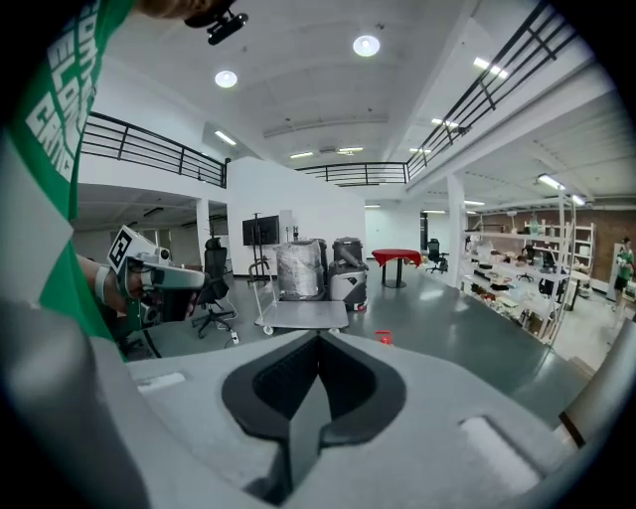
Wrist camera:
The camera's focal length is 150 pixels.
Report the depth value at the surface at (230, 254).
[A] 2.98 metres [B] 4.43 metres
B
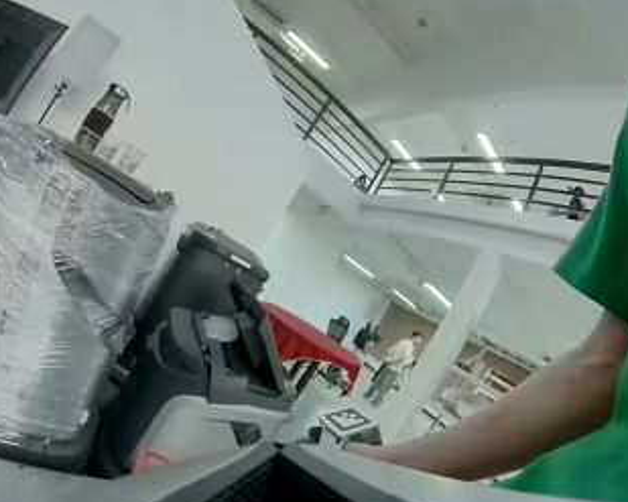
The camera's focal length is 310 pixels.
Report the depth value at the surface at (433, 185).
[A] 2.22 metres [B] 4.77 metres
B
